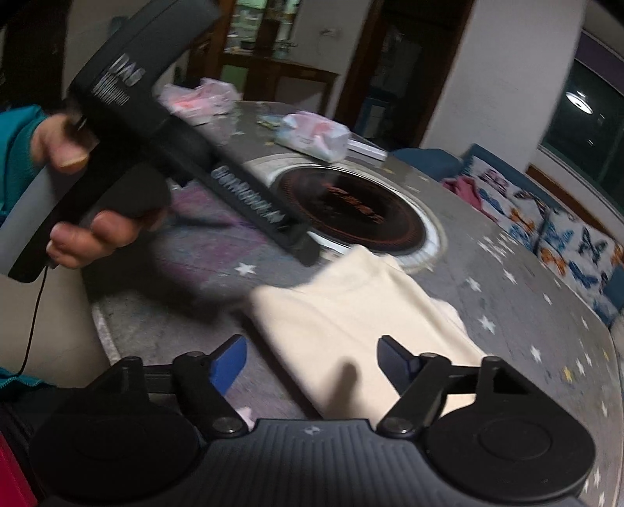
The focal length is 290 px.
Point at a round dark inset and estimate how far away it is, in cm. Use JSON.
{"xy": [347, 208], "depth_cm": 39.3}
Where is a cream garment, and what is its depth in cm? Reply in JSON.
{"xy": [323, 328], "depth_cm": 19.1}
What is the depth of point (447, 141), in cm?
176.9
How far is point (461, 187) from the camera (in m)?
1.385
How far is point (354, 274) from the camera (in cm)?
24.3
